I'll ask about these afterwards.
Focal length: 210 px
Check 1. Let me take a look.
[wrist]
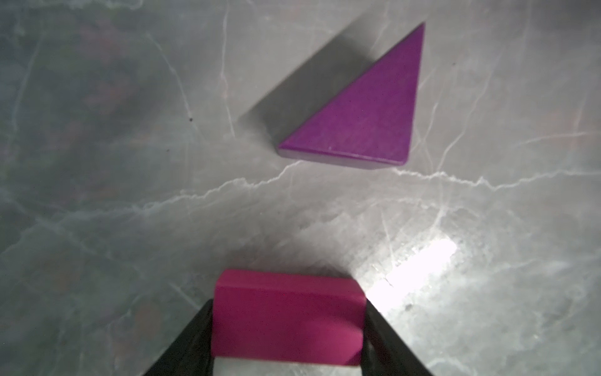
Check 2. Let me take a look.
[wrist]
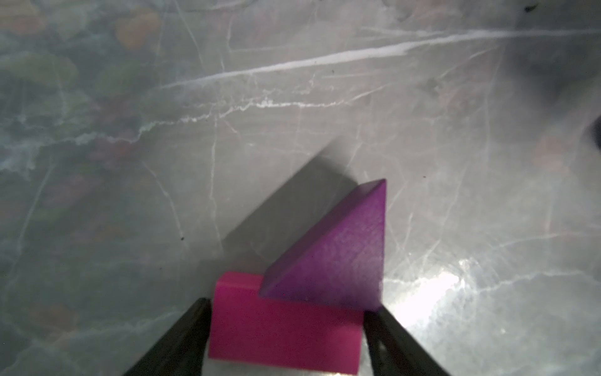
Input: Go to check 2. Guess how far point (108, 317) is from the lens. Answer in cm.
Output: Approx. 9.9 cm
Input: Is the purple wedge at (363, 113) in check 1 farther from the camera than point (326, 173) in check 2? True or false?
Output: False
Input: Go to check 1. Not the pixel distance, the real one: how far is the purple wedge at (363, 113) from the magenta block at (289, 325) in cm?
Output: Approx. 7.8 cm
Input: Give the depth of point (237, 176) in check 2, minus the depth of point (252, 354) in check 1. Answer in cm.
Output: 2.1 cm
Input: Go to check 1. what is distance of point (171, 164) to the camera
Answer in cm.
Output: Approx. 9.6 cm
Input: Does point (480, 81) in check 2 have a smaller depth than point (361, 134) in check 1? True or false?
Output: False
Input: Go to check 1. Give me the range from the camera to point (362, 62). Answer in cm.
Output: Approx. 9.4 cm
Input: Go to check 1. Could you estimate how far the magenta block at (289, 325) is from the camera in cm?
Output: Approx. 8.2 cm
